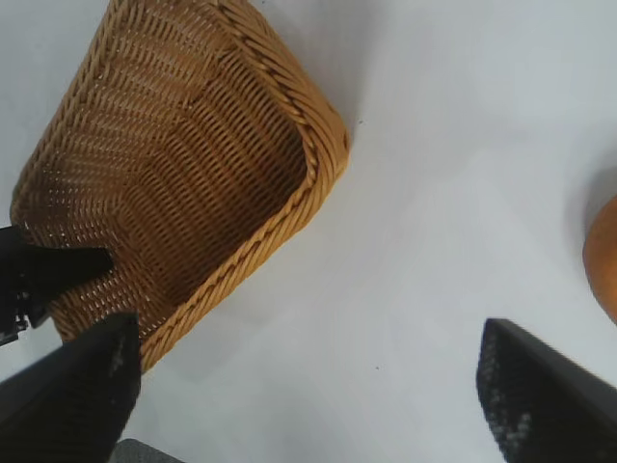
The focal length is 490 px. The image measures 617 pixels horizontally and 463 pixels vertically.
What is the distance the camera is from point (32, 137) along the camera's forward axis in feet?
1.696

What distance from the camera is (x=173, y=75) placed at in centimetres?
36.4

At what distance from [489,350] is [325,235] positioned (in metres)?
0.237

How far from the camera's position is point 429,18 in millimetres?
300

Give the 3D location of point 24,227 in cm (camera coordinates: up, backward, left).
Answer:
(-0.5, -37.3, 21.4)

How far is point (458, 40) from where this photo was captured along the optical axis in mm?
292

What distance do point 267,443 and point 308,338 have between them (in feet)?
0.332

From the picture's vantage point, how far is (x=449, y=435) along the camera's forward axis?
1.050 ft

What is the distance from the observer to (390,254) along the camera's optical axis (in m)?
0.327

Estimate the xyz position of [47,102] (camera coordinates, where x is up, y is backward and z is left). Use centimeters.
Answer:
(11.8, -49.8, 26.3)

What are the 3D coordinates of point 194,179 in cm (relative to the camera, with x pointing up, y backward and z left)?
(3.3, -39.8, 9.5)

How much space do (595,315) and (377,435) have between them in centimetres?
16.4

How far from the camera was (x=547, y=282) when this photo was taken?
11.06 inches

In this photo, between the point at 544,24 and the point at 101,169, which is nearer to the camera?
the point at 544,24

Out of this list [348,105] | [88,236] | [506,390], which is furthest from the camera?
[88,236]

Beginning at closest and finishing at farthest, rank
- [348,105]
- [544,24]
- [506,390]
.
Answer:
[506,390]
[544,24]
[348,105]

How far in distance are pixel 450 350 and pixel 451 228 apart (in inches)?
3.07

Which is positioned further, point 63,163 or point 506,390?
point 63,163

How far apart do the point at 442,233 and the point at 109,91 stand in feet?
0.811

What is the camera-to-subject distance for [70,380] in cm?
8.8

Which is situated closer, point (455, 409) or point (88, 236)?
point (455, 409)

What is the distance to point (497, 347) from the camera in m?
0.112

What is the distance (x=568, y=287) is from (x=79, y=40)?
454 millimetres
